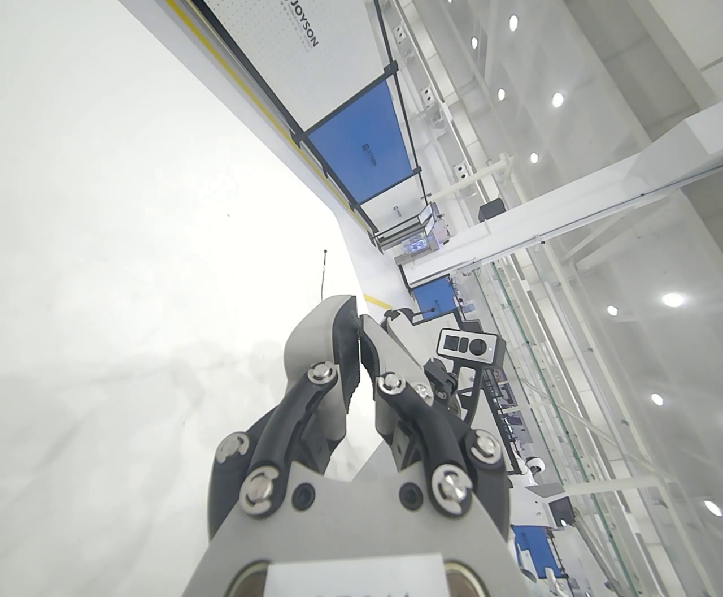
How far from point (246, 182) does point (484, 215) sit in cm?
339.1

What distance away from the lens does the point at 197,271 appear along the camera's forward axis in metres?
0.239

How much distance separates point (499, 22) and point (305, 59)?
11.037ft

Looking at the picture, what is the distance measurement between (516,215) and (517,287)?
5.533ft

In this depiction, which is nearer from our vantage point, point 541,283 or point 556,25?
point 556,25

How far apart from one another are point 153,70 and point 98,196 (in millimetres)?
187

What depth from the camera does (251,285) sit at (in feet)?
0.986

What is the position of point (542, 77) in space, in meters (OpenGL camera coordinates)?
(2.233, 2.686, -3.000)

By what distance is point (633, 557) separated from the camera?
10.687 feet

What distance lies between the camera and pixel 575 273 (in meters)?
3.582

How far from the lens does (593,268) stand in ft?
10.906

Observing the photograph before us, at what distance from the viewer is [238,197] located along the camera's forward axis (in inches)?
13.02

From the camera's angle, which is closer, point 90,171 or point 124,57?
point 90,171

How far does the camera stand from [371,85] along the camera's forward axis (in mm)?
1625

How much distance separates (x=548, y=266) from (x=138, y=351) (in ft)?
15.178

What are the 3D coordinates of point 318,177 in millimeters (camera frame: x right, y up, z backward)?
(-296, 1062, -2126)

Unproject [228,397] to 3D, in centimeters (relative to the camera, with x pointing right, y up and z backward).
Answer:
(-11.2, -8.4, -22.6)

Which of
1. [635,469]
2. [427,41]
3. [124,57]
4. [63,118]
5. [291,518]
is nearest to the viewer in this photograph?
[291,518]

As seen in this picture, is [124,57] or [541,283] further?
[541,283]

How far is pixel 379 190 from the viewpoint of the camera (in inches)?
96.85

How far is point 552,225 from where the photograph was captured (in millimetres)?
2588

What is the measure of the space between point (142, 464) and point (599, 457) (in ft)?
17.632

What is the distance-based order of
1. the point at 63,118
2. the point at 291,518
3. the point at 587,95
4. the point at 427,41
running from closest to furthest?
the point at 291,518
the point at 63,118
the point at 587,95
the point at 427,41
